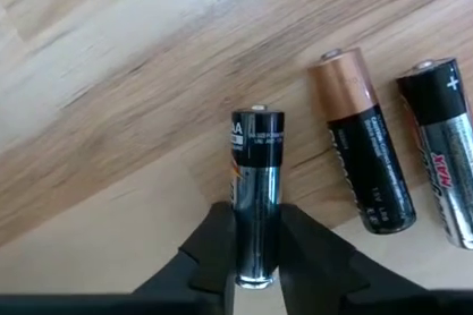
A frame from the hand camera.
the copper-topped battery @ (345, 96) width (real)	1.3 cm
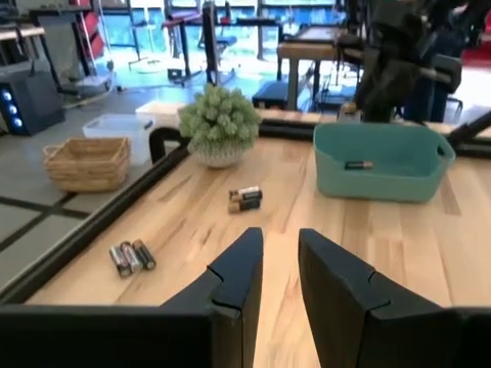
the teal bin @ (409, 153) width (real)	19.0 cm
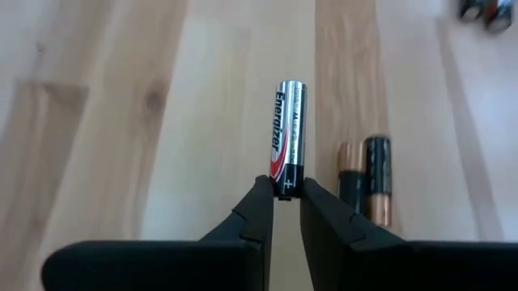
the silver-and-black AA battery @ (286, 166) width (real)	1.3 cm
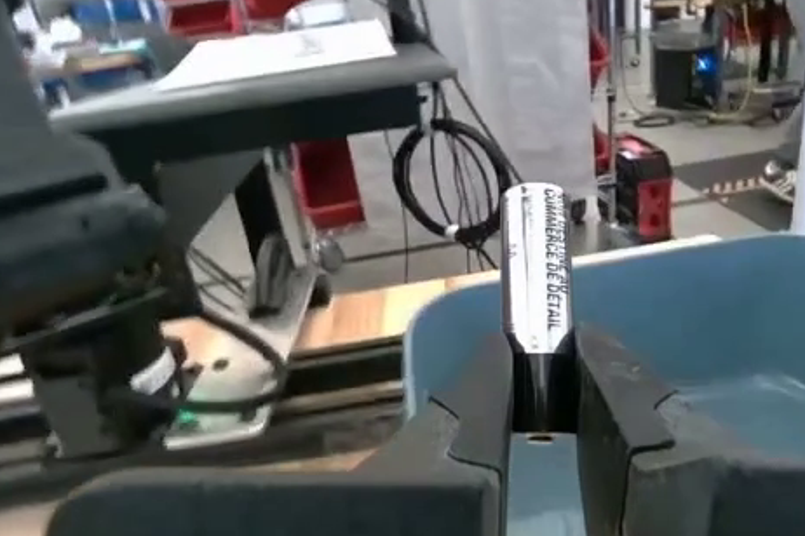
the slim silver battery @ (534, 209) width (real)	1.3 cm
